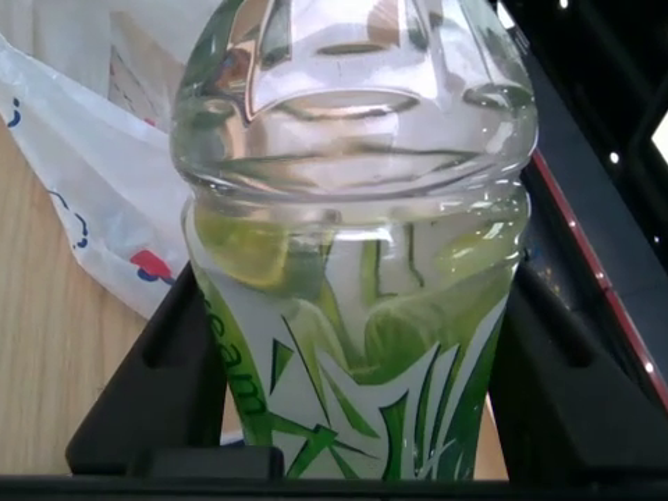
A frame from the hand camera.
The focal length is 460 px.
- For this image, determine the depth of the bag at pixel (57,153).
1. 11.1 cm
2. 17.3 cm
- 2
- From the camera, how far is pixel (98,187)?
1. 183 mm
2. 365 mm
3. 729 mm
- 1
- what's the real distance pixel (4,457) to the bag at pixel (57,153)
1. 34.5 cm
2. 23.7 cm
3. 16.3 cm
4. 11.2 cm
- 4
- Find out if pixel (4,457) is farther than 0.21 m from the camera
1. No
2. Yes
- 1
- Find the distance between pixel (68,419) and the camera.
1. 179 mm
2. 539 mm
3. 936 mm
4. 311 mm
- 1
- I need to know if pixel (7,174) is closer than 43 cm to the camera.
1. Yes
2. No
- 1
